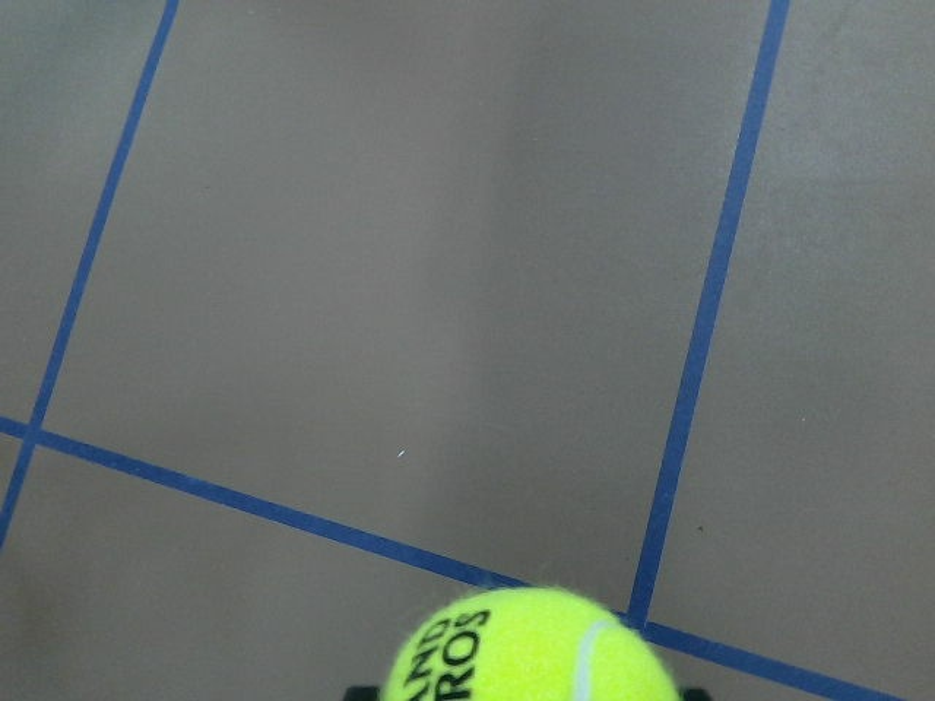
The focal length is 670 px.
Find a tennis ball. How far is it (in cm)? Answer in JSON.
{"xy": [504, 643], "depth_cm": 13.1}
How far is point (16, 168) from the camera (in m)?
0.48
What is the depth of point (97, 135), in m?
0.47
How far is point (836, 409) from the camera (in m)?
0.34
